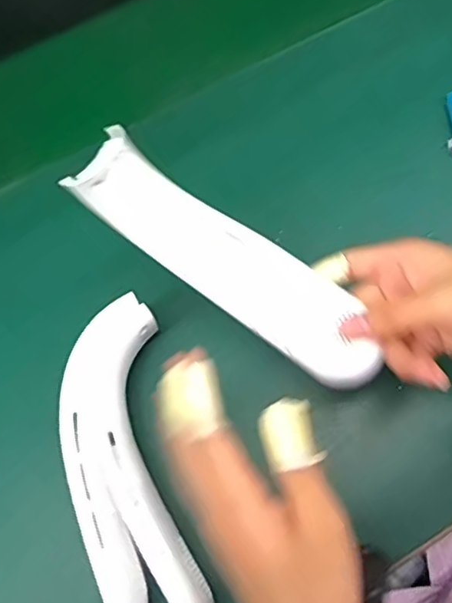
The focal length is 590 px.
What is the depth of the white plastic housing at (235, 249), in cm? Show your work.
Endpoints: (92, 158), (380, 371)
Actual size ≈ 21.4 cm
Apparent size = sqrt((380 - 92)^2 + (371 - 158)^2) = 358 px
Distance from the camera = focal length * actual size / apparent size = 590 * 21.4 / 358 = 35.3 cm
